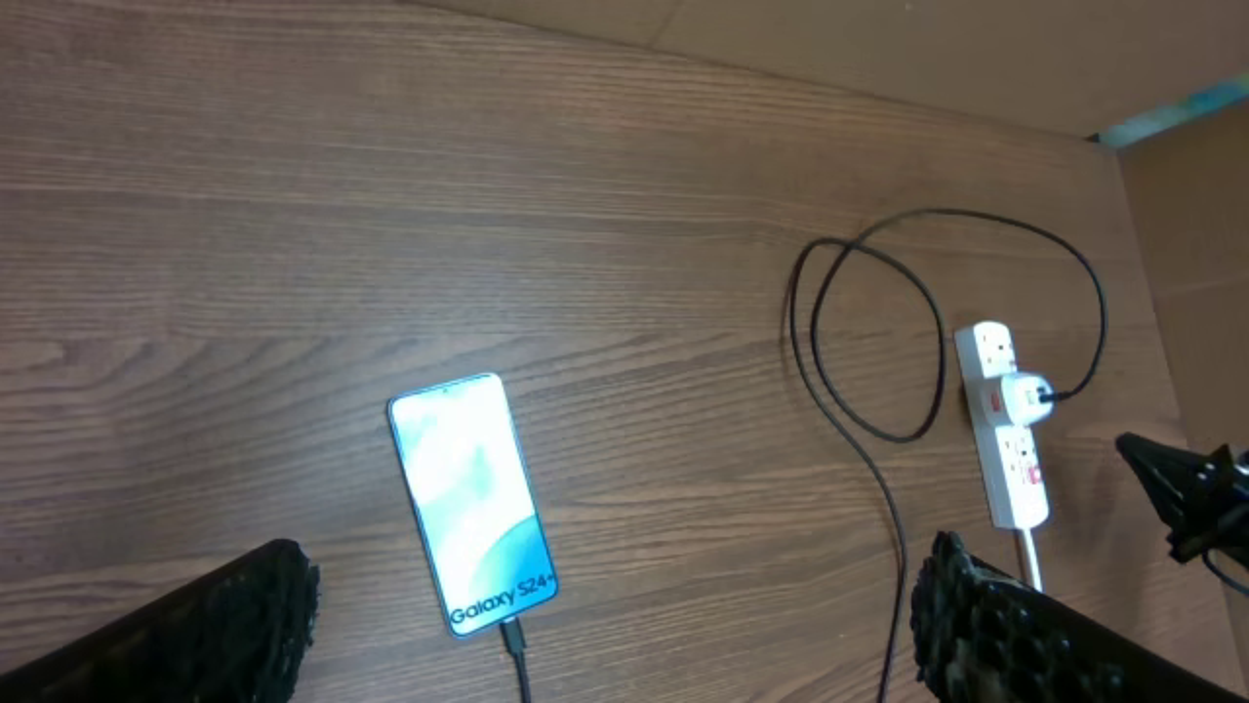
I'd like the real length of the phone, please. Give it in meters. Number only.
0.157
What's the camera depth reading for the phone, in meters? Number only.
0.418
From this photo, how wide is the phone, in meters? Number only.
0.073
